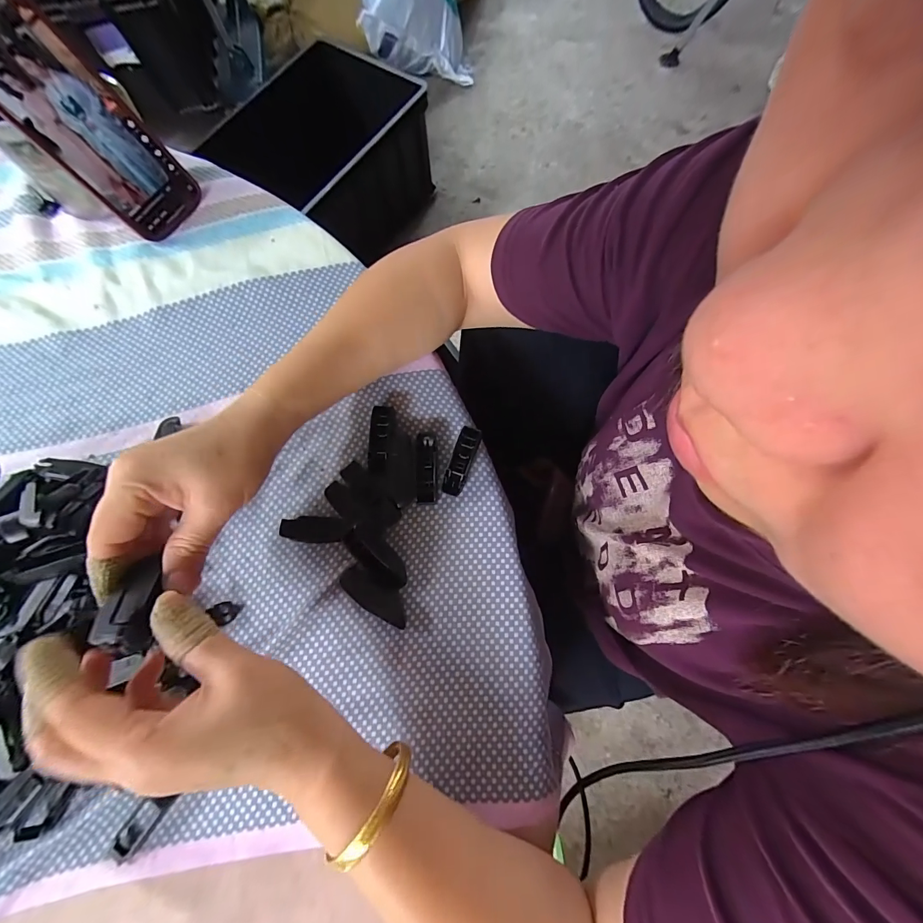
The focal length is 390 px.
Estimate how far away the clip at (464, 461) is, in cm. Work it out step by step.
Edges: (474, 428), (448, 494)
Real size ≈ 5.6 cm
Apparent size = √((474 - 448)² + (494 - 428)²) = 71 px
Distance from the camera = focal length × real size / apparent size = 390 × 5.6 / 71 = 30.8 cm
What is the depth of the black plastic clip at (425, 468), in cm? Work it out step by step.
Edges: (426, 433), (427, 503)
Real size ≈ 5.5 cm
Apparent size = √((427 - 426)² + (503 - 433)²) = 70 px
Distance from the camera = focal length × real size / apparent size = 390 × 5.5 / 70 = 30.6 cm
